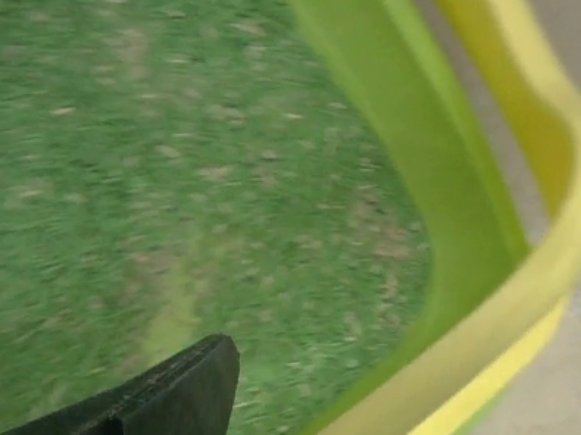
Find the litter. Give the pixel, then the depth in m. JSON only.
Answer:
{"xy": [15, 182], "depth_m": 0.295}

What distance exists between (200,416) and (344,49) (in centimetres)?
20.8

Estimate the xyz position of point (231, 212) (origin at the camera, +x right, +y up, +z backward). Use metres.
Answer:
(-0.024, 0.002, -0.300)

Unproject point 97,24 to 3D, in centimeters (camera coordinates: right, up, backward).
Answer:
(-7.7, 7.9, -29.6)

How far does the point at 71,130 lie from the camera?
29.6 centimetres

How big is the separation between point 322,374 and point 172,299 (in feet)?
0.25

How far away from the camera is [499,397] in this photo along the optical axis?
31.7cm

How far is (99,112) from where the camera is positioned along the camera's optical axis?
0.970 feet

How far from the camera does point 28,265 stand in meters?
0.30

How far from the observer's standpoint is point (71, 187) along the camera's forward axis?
29.6cm

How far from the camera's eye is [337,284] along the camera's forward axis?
0.994ft

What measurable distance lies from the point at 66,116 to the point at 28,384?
11.6cm

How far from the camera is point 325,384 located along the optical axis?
1.001ft

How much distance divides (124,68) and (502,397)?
0.24 m

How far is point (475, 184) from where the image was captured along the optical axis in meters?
0.29
